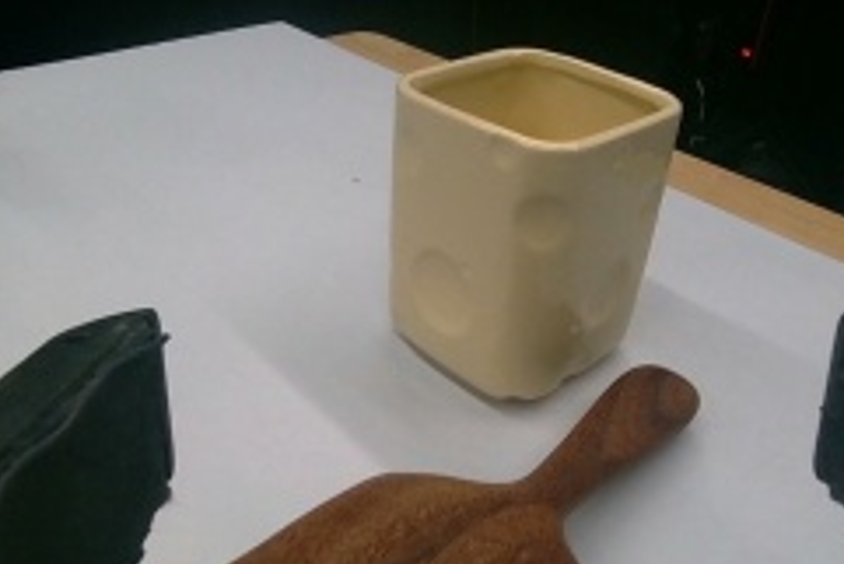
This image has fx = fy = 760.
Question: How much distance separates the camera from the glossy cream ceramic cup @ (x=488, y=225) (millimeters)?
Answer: 249 mm

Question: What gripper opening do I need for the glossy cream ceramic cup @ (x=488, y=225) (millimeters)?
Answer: 97 mm

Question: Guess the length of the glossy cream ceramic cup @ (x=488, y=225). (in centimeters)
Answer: 13.6 cm

